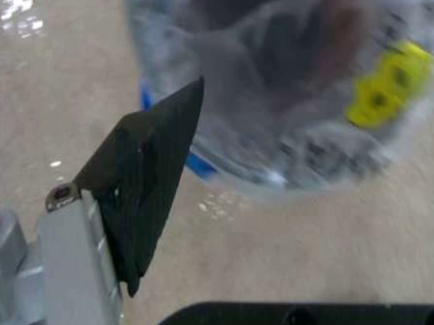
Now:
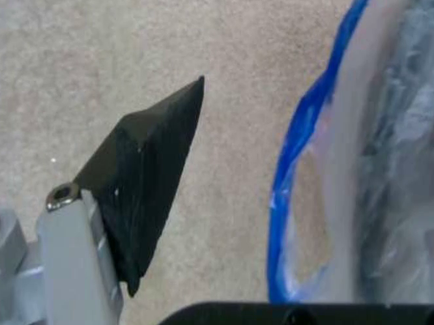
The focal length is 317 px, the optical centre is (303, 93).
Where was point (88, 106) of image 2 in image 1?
[11, 99]
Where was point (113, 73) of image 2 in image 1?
[28, 66]
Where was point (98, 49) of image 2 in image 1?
[10, 51]
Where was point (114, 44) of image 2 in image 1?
[23, 43]
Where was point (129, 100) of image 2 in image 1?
[46, 83]
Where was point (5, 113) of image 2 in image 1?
out of view
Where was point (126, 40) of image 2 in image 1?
[34, 37]
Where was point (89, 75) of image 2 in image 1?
[7, 73]
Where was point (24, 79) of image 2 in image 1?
out of view
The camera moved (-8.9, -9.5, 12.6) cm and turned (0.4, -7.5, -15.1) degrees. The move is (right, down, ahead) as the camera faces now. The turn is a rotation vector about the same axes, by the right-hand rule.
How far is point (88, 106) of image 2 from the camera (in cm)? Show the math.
In image 1: (11, 99)
Lens distortion: small
Corrected for the turn = (11, 99) rotated by (-0.4, 7.5, 15.1) degrees = (87, 37)
Parallax in y = 37 - 106 = -69 px
Pixels from centre = 37 - 93 = -56 px
Depth = (focal length * move down - pixels from centre * move ahead) / parallax = (317 * (-9.5) - (-56) * 12.6) / (-69) = (-3011.5 - (-705.6)) / (-69) = -2305.9 / (-69) = 33.4 cm
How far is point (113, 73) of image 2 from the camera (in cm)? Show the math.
In image 1: (28, 66)
Lens distortion: small, but non-square pixels can throw off triangulation
Depth ~ 33.8 cm
